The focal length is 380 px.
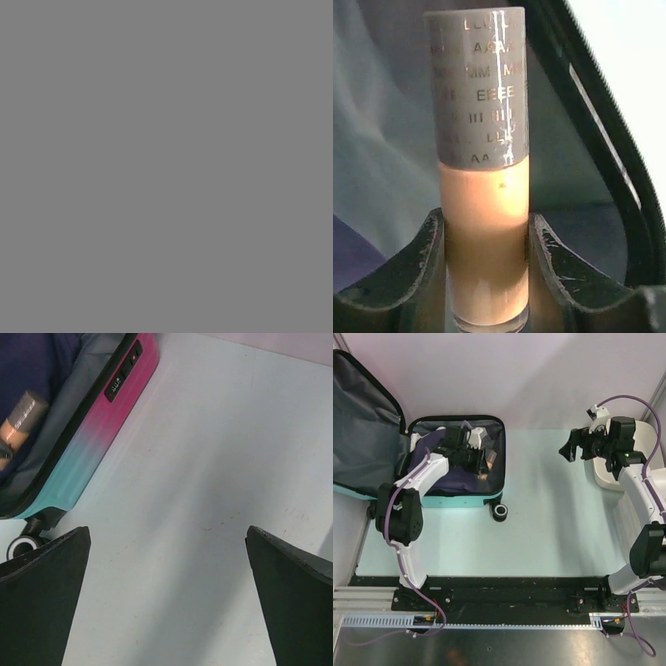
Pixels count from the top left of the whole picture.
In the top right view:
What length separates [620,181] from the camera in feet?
0.57

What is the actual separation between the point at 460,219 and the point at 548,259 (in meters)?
0.03

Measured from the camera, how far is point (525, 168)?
122 mm

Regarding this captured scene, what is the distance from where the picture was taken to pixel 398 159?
8.70 inches

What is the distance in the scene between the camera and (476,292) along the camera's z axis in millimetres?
129

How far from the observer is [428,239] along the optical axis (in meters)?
0.12

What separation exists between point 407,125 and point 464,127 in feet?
0.39

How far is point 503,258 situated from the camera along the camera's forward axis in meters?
0.12

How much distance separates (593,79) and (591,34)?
149 mm

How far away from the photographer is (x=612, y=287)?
0.08 meters

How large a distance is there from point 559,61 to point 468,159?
7.0cm

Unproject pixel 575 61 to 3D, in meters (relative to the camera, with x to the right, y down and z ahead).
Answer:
(0.031, -0.043, 0.155)

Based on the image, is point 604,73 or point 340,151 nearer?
point 340,151

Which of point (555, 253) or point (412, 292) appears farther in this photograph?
point (555, 253)

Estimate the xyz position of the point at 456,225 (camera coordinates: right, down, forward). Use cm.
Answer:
(-1.4, 1.9, 12.3)

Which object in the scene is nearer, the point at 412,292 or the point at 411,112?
the point at 412,292

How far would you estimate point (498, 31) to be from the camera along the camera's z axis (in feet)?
0.33

